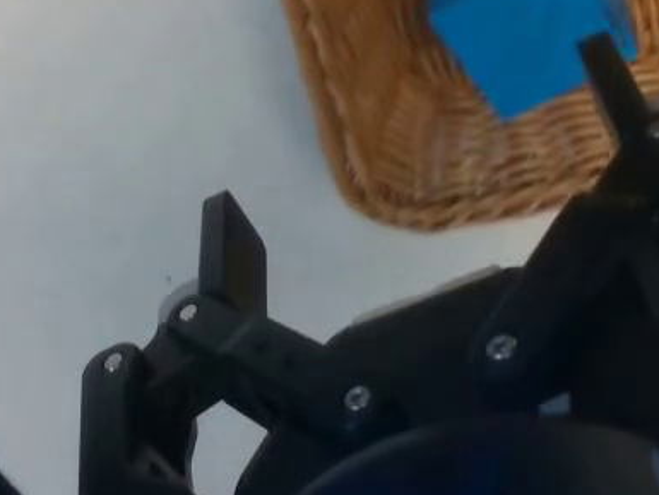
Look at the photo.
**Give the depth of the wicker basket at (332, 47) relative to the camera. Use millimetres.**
357 millimetres

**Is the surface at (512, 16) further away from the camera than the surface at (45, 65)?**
no

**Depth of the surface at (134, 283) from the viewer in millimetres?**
529 millimetres

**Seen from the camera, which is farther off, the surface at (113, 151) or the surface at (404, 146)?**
the surface at (113, 151)

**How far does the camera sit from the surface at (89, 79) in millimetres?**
449 millimetres

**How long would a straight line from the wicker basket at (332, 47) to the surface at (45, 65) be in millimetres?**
152 millimetres

